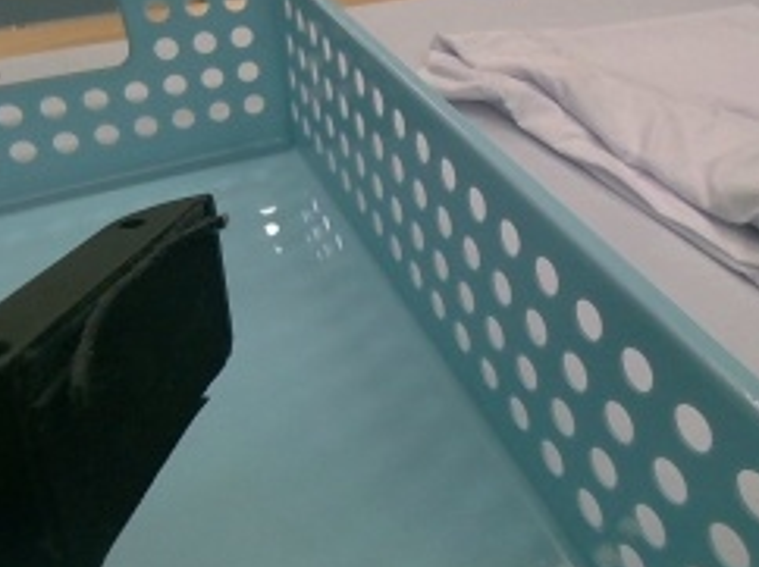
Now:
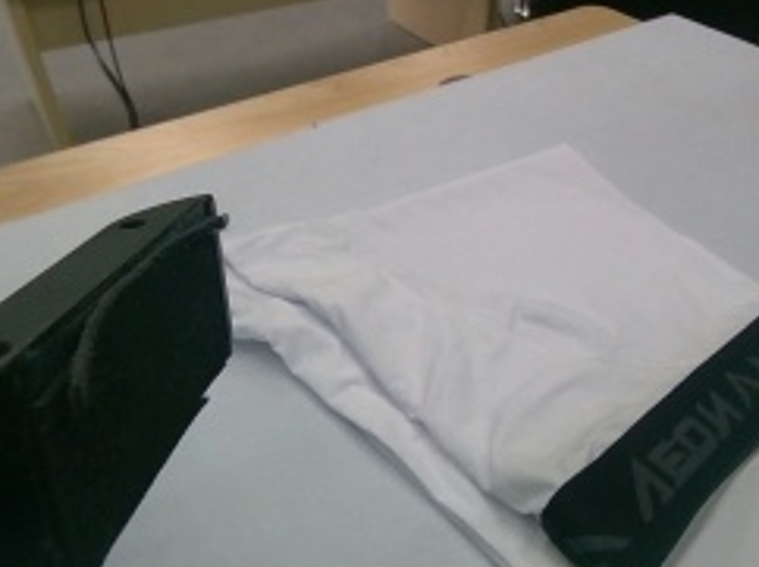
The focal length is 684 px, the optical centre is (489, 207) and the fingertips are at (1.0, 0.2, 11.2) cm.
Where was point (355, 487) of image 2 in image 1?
[587, 200]
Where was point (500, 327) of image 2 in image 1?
[706, 113]
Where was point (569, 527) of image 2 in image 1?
out of view
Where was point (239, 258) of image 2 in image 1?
[464, 48]
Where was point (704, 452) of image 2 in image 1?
out of view
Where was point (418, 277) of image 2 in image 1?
[625, 76]
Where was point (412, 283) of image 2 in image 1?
[620, 79]
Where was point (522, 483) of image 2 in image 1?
[743, 200]
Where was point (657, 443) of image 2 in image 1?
out of view
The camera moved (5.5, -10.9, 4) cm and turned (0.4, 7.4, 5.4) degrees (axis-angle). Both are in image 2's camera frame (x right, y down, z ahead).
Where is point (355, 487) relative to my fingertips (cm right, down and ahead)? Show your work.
Match in image 1: (587, 200)
Lens distortion: small
Corrected for the turn = (587, 200) rotated by (-0.4, -7.4, -5.4) degrees = (497, 200)
Disparity in y = 200 − 487 = -287 px
Pixels from centre = 200 − 207 = -7 px
Depth = (focal length × move down − pixels from centre × move ahead) / disparity = (684 × (-10.9) − (-7) × 4) / (-287) = (-7455.6 − (-28)) / (-287) = -7427.6 / (-287) = 25.9 cm
Right of the camera = (x − centre x) × depth / focal length = (355 − 489) × 25.9 / 684 = -5.1 cm
Down from the camera = (y − centre y) × depth / focal length = (487 − 207) × 25.9 / 684 = 10.6 cm
From the fingertips = (right, down, depth) − fingertips = (-5.1, 10.6, 25.9) − (1.0, 0.2, 11.2) = (-6.1, 10.4, 14.7) cm
If I closed now, would that point be between the fingertips? no
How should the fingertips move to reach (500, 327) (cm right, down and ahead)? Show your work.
Match in image 1: (706, 113)
Lens distortion: small
Corrected for the turn = (706, 113) rotated by (-0.4, -7.4, -5.4) degrees = (603, 105)
Disparity in y = 105 − 327 = -222 px
Pixels from centre = 105 − 207 = -102 px
Depth = (focal length × move down − pixels from centre × move ahead) / disparity = (684 × (-10.9) − (-102) × 4) / (-222) = (-7455.6 − (-408)) / (-222) = -7047.6 / (-222) = 31.7 cm
Right of the camera = (x − centre x) × depth / focal length = (500 − 489) × 31.7 / 684 = 0.5 cm
Down from the camera = (y − centre y) × depth / focal length = (327 − 207) × 31.7 / 684 = 5.6 cm
From the fingertips = (right, down, depth) − fingertips = (0.5, 5.6, 31.7) − (1.0, 0.2, 11.2) = (-0.5, 5.4, 20.5) cm
If I closed now, would that point be between the fingertips? no
